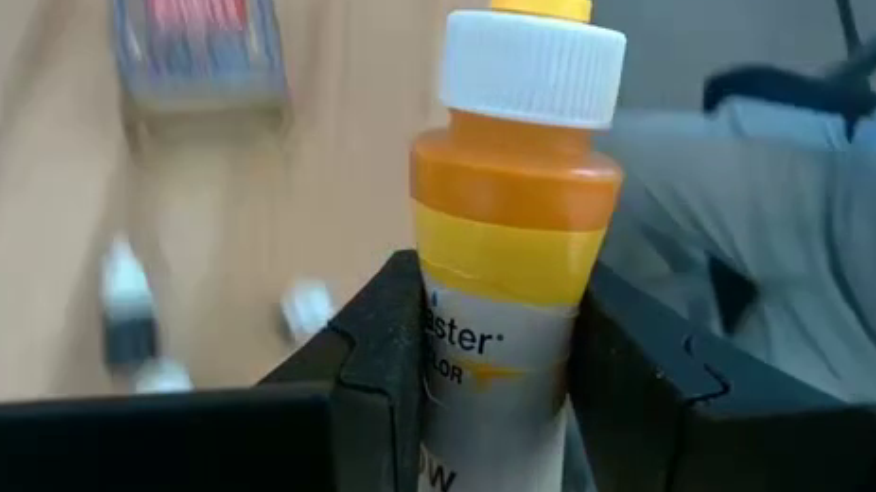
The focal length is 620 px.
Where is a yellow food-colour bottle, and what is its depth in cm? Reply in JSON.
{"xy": [513, 184], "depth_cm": 8.0}
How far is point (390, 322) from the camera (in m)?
0.077
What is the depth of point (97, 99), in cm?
26.6
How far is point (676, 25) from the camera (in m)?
1.836
